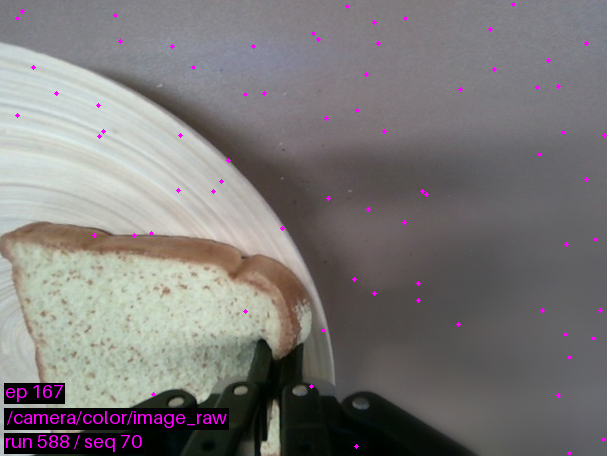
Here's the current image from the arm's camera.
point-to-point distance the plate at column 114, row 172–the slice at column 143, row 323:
6.3 cm
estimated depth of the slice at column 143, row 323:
15.0 cm
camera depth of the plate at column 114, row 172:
15.0 cm
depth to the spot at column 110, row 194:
15.4 cm
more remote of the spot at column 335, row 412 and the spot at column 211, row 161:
The spot at column 211, row 161
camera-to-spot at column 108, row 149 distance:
14.6 cm
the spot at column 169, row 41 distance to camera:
16.9 cm
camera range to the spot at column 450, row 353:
21.6 cm
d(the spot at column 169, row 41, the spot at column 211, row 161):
7.1 cm
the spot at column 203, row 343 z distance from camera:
15.1 cm
